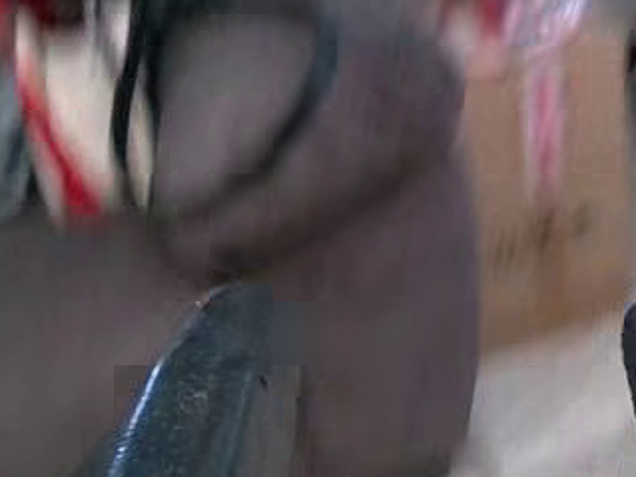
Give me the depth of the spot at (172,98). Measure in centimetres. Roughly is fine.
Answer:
approx. 74 cm
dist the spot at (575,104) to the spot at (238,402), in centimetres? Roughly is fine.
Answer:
approx. 93 cm
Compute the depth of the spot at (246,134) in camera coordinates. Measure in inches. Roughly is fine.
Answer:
approx. 25 in
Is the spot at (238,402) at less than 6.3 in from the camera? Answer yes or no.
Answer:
yes
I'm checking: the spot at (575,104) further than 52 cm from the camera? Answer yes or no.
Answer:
yes
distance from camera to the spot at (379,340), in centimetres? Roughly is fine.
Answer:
approx. 79 cm
